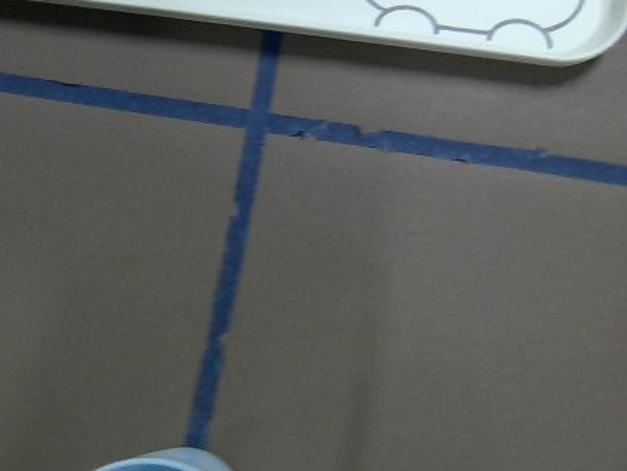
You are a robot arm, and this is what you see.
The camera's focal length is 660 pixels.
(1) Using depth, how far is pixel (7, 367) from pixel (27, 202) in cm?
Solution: 7.6 centimetres.
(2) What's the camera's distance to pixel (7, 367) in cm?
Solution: 29.2 centimetres.
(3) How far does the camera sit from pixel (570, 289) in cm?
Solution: 30.7 centimetres.
